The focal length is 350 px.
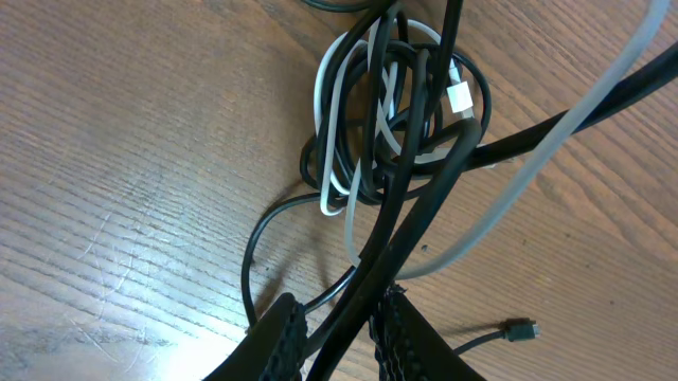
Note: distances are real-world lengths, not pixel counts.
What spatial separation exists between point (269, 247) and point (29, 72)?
0.151 m

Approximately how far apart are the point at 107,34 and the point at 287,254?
0.152 m

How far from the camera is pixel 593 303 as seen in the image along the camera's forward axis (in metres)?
0.271

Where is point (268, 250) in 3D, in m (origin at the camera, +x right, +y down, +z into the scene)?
(-0.044, 0.036, 0.207)

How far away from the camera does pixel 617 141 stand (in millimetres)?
257

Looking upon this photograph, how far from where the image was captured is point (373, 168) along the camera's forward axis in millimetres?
163

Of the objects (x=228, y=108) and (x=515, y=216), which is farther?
(x=515, y=216)

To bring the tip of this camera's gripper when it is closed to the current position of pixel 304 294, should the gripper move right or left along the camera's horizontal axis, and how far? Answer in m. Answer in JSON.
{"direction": "left", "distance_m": 0.022}

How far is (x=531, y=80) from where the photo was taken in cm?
23.4

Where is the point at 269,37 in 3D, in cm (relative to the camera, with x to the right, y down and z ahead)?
(-4.1, -8.7, 19.3)

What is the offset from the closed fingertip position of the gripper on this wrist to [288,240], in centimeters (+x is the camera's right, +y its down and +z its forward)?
(-3.1, -0.3, 11.4)

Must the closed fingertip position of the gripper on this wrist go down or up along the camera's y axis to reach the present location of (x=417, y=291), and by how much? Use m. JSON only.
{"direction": "down", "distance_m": 0.035}

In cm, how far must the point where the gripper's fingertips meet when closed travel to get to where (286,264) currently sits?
12.1

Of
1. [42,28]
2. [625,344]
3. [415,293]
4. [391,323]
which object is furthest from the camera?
[625,344]

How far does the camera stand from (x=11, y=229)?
0.176 m

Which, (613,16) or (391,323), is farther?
(613,16)

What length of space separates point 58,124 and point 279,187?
11.7 centimetres

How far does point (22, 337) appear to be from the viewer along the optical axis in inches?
7.22

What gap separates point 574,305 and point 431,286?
0.127 metres

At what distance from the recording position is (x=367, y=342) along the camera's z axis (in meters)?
0.231

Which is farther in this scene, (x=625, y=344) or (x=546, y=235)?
(x=625, y=344)

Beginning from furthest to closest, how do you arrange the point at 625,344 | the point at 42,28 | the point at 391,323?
the point at 625,344
the point at 42,28
the point at 391,323

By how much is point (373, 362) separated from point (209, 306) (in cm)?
11.5

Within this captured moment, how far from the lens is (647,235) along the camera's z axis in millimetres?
275

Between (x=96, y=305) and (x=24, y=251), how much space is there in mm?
45

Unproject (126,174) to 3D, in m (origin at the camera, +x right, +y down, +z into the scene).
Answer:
(-0.116, -0.009, 0.185)

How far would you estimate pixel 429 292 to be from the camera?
23.6cm
